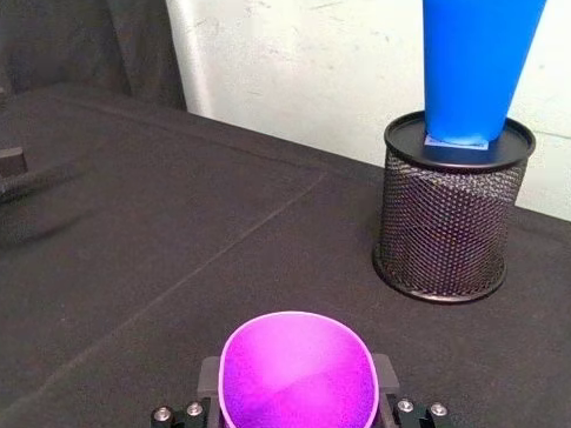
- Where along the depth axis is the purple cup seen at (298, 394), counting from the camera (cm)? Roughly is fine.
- roughly 17 centimetres
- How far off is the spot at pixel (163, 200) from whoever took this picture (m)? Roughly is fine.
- roughly 0.43 metres
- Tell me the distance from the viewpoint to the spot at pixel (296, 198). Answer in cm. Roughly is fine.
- roughly 42 centimetres
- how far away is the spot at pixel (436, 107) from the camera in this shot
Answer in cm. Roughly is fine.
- roughly 27 centimetres
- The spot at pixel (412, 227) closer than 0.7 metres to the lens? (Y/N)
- Y
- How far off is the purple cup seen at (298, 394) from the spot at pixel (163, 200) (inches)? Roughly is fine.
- roughly 12 inches
